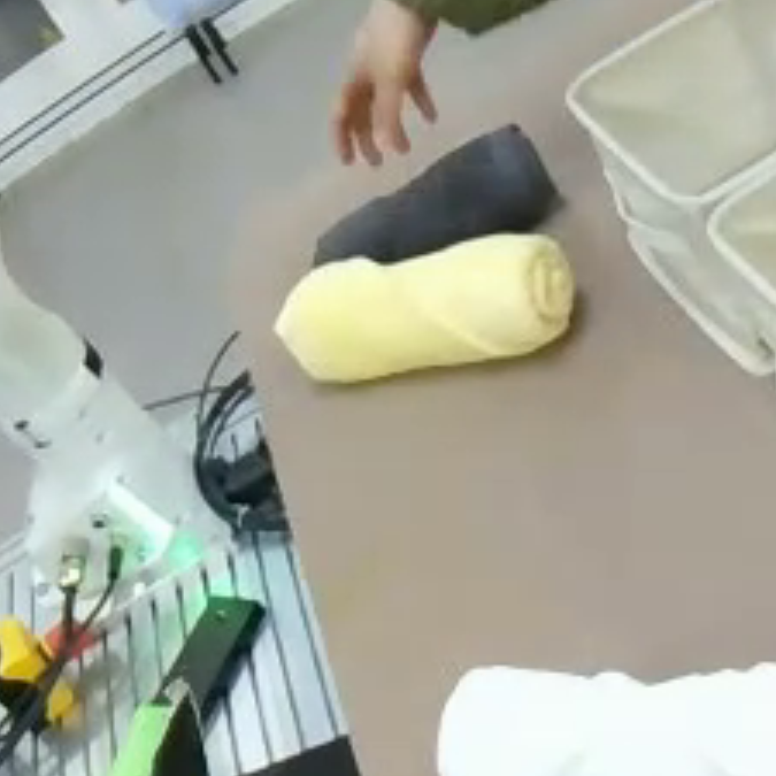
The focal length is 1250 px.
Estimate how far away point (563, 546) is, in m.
0.769
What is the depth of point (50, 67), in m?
4.167
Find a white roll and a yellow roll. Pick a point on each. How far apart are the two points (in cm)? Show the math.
White roll: pixel (763, 757), depth ~ 51.5 cm
Yellow roll: pixel (488, 298), depth ~ 87.0 cm
Difference in the image plane ~ 25.7 cm
Depth difference = 87.0 - 51.5 = 35.5 cm
Distance = sqrt(difference in the image plane**2 + depth difference**2) = sqrt(25.7**2 + 35.5**2) = 43.8 cm
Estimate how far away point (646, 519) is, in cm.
75.4
